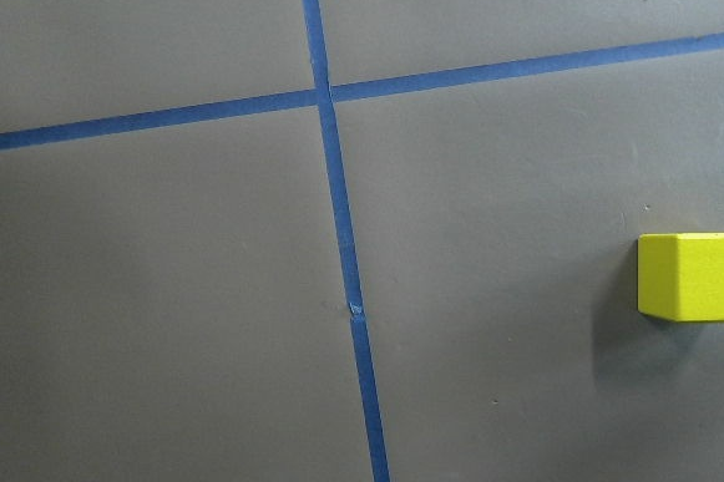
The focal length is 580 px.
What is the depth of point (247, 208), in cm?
35.4
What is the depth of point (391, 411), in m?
0.360
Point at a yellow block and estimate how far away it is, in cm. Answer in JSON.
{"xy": [693, 275], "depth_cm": 31.3}
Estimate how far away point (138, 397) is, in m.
0.354
